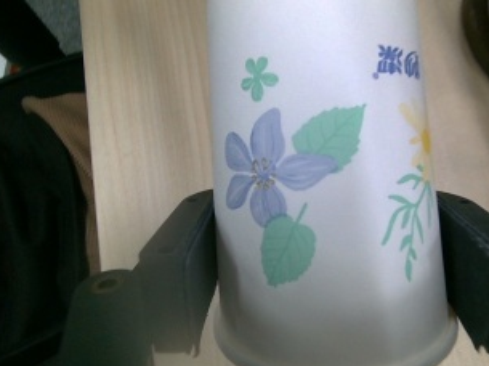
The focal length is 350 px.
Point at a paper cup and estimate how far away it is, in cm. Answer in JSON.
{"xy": [334, 317], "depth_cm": 5.9}
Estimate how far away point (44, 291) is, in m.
0.221
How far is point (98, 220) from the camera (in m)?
0.169
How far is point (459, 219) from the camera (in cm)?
7.4
